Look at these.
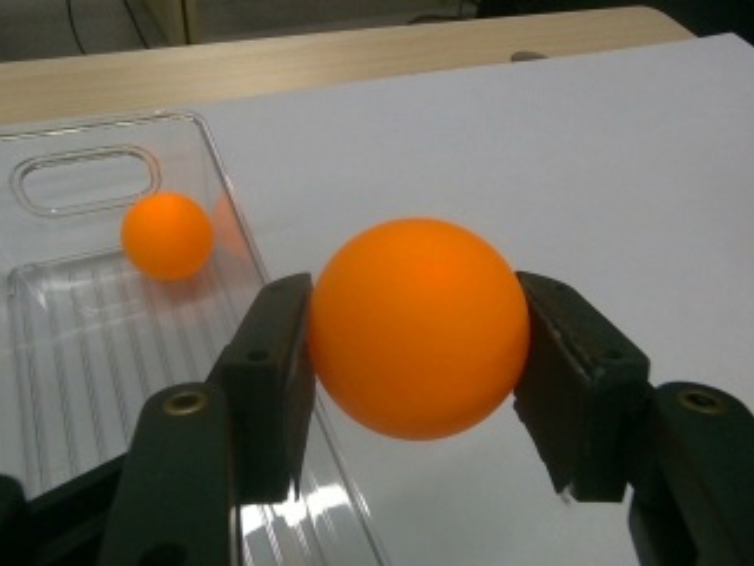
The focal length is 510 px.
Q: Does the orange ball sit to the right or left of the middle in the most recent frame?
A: Left
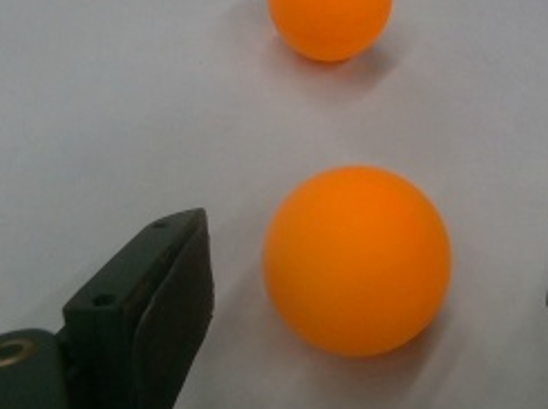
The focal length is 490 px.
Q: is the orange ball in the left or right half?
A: Right
